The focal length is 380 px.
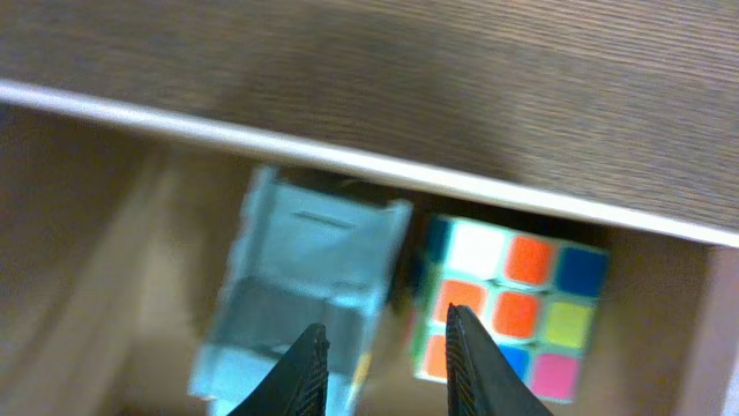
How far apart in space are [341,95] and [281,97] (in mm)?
28

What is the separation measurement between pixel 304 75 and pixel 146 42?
7.5 centimetres

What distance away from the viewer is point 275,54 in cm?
17.6

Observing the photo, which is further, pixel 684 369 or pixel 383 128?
pixel 383 128

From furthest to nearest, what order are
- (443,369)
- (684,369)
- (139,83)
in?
(139,83)
(443,369)
(684,369)

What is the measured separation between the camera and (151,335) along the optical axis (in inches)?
7.03

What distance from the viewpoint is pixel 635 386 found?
4.47 inches

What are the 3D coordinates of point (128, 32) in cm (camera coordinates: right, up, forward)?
(-11.1, 8.1, 17.3)

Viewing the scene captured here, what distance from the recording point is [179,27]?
0.174 m

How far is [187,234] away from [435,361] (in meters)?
0.126

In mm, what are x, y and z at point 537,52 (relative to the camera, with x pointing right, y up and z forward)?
(84, 75, 182)

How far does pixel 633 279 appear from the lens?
119mm

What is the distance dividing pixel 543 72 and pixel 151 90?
18.8 cm

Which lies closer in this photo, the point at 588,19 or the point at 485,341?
the point at 485,341

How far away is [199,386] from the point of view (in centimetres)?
10.6

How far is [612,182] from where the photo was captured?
187 mm

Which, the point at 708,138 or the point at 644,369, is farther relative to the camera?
the point at 708,138

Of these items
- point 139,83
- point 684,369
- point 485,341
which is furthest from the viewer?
point 139,83

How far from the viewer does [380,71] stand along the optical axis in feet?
0.585

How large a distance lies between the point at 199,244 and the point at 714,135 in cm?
26.2

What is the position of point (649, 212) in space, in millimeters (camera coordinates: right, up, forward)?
(144, -3, 189)

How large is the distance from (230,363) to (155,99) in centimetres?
13.1

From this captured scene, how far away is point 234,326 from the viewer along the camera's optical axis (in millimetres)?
112
